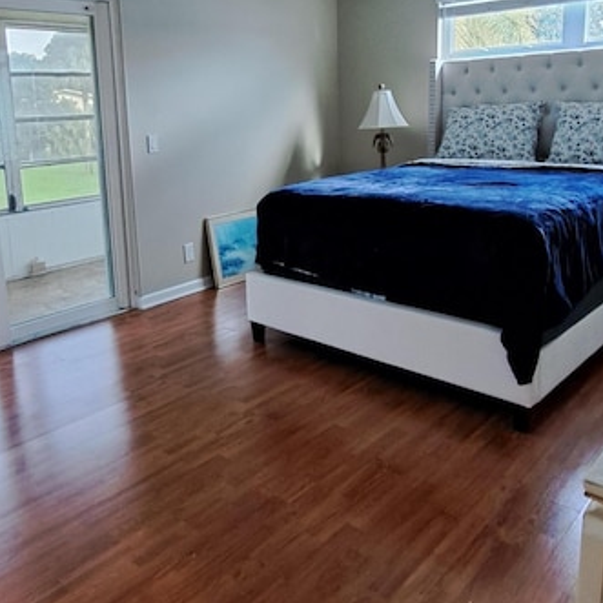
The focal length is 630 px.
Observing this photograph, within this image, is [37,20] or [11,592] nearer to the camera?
[11,592]

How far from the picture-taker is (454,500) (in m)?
2.23

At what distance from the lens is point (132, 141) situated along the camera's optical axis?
380cm

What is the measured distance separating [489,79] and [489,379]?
2.60 m

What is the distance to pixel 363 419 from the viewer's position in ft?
8.95

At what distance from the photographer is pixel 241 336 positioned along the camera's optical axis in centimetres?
364

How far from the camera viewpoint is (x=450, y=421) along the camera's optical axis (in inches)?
107

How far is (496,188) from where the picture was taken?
3094 millimetres

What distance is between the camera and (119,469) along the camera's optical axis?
7.74 feet

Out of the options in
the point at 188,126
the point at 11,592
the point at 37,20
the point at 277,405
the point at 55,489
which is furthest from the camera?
the point at 188,126

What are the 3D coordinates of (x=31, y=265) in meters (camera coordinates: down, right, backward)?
(-0.26, -1.90, -4.27)

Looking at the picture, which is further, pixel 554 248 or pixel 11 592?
pixel 554 248

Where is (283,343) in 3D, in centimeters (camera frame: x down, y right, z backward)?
(21, -11, -353)

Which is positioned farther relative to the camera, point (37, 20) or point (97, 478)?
point (37, 20)

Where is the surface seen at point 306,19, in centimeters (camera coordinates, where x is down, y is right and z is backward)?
(-229, 4, -490)

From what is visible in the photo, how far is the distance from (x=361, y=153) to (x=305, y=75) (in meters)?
0.85

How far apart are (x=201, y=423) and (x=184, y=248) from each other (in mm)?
1909

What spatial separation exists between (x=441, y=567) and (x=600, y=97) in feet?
10.6

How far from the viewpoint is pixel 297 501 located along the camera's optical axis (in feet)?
7.20

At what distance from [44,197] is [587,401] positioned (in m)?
3.30

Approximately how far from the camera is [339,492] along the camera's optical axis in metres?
2.25

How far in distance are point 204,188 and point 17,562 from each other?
293 centimetres

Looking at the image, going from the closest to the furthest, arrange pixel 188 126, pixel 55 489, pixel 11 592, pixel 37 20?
1. pixel 11 592
2. pixel 55 489
3. pixel 37 20
4. pixel 188 126
